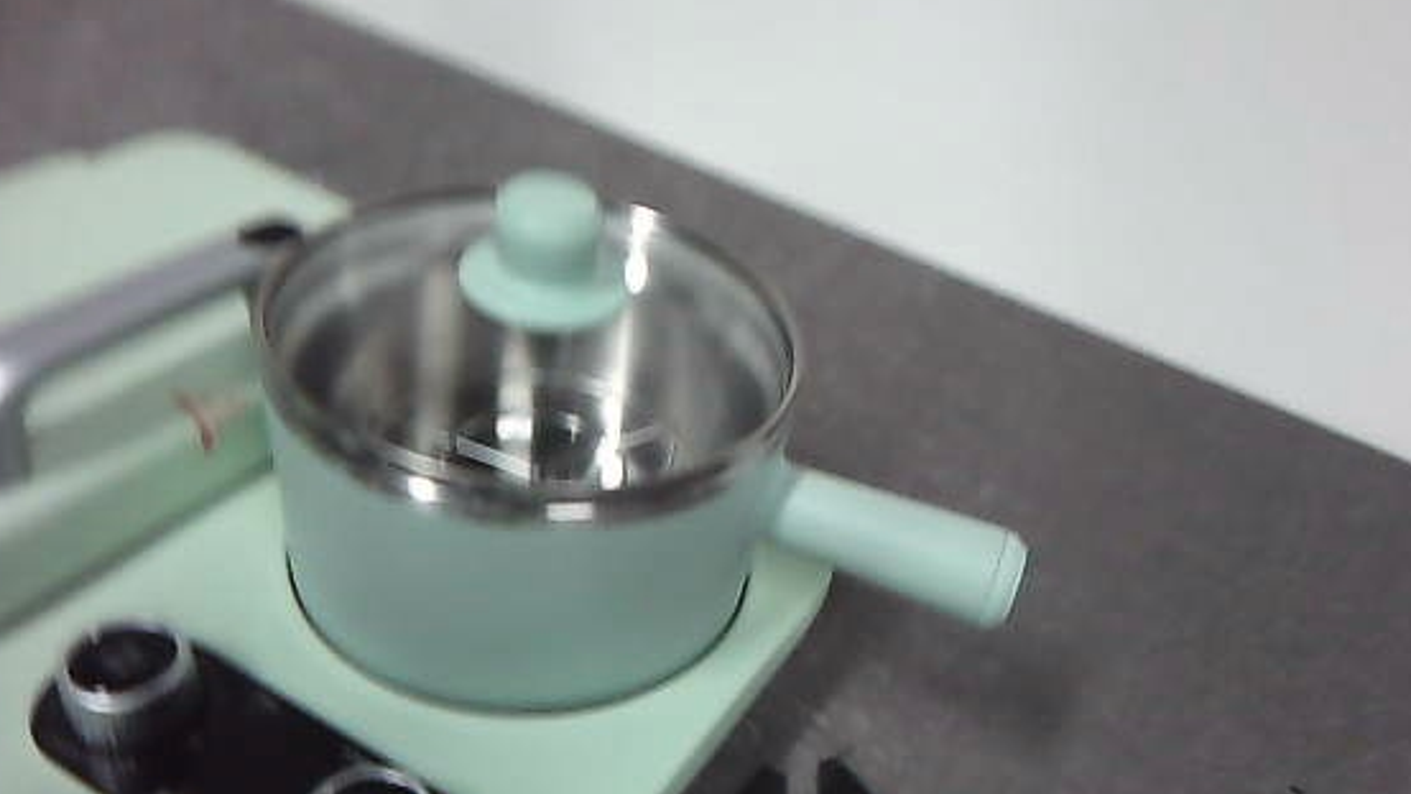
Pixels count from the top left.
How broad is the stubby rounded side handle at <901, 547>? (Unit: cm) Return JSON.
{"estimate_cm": 2.9}
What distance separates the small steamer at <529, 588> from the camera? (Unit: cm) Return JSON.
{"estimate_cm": 31.2}
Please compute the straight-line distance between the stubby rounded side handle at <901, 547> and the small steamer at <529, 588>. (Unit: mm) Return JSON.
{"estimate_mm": 112}
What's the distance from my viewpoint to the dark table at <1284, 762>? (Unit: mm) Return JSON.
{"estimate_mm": 476}
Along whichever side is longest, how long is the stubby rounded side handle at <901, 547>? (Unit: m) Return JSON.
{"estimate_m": 0.076}
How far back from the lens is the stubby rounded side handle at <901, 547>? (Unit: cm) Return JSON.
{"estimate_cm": 35.2}
